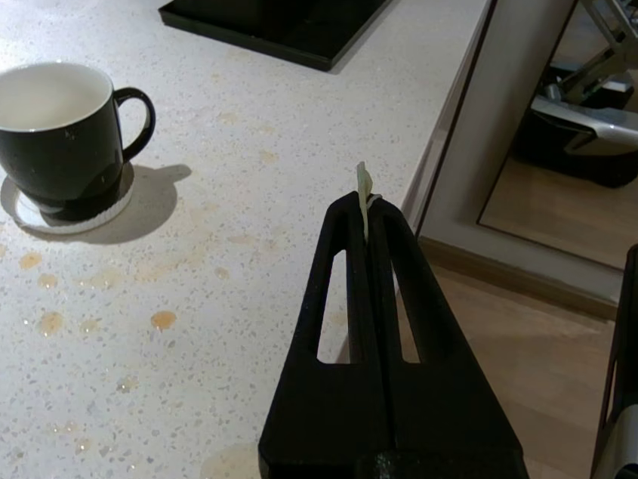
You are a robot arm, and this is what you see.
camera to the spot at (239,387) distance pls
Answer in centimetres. 31.2 centimeters
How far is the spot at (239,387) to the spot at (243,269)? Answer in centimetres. 9.6 centimeters
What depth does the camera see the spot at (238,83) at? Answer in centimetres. 54.8 centimeters
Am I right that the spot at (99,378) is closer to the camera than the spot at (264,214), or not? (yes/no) yes
